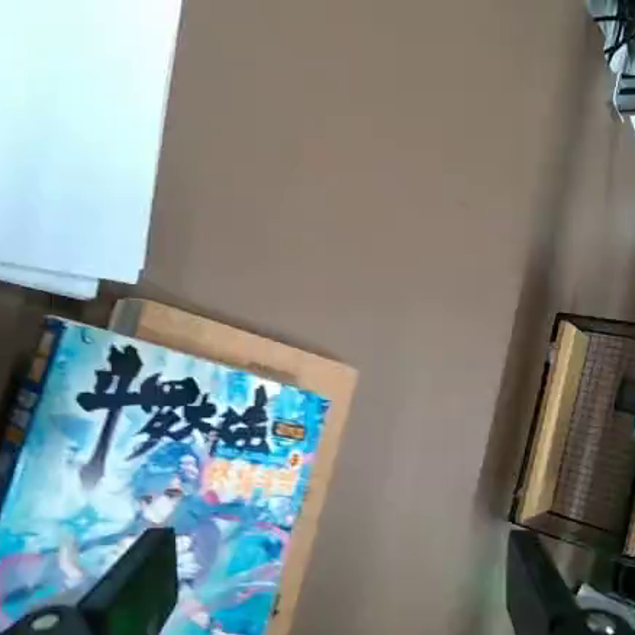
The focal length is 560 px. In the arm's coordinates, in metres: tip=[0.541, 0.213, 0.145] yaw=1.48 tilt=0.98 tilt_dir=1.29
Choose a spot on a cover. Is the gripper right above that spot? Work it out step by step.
Cover: pixel (147, 479)
Going straight down, the gripper lands at: (126, 444)
Error right in the picture ≈ 0.007 m
Error up in the picture ≈ -0.018 m
Picture right, in the arm's axes = (cos(yaw), sin(yaw)) = (cos(1.48), sin(1.48)) = (0.091, 0.996)
Picture up, in the arm's axes = (-sin(yaw), cos(yaw)) = (-0.996, 0.091)
Move = error right × picture right + error up × picture up = 0.007 × (0.091, 0.996) + (-0.018) × (-0.996, 0.091) = (0.019, 0.005) m
Target = tip + move = (0.541, 0.213) + (0.019, 0.005) = (0.560, 0.218) m
Distance to move = √(0.019² + 0.005²) = 0.01965 m
Lined up (within 0.02 m)? 0.01965 < 0.02, so yes
